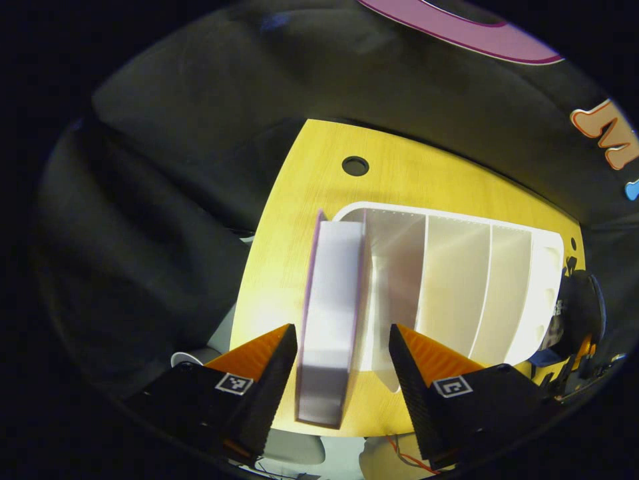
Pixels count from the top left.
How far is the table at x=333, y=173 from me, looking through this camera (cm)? Around 40.3 centimetres.
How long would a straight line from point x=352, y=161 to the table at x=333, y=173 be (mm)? Approximately 59 millimetres.
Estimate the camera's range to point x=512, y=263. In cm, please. Roughly 20.5 centimetres.
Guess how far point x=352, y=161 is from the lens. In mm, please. I'd estimate 418 millimetres.
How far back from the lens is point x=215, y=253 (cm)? It's about 64.0 centimetres away.
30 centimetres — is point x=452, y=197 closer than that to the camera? no
